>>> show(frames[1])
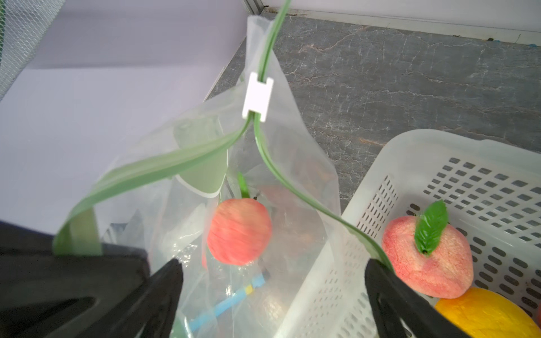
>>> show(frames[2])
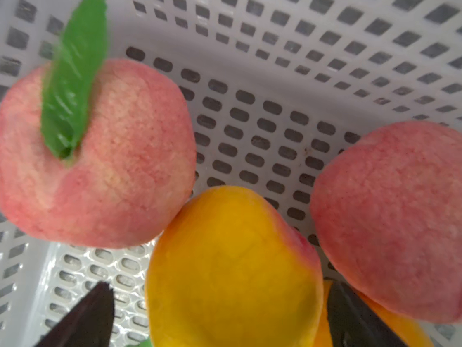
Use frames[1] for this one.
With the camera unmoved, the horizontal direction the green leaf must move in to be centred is left.
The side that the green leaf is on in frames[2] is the left.
